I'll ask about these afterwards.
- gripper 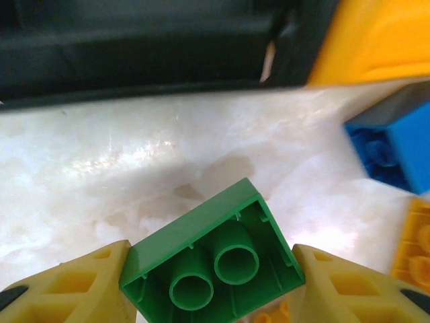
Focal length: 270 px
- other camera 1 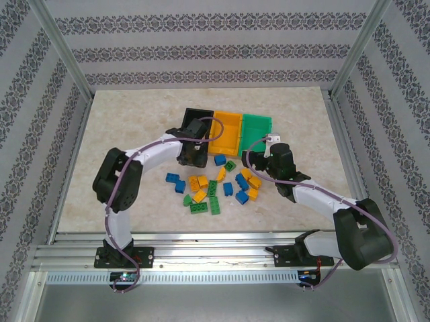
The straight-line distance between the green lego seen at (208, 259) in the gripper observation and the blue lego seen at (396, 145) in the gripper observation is 80 millimetres.
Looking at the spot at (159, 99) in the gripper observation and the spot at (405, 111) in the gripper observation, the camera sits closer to the spot at (405, 111) in the gripper observation.
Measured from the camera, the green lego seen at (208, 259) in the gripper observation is 89 millimetres away.
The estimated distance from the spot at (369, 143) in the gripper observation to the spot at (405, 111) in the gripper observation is 22 millimetres.
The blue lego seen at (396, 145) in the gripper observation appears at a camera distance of 97 millimetres.
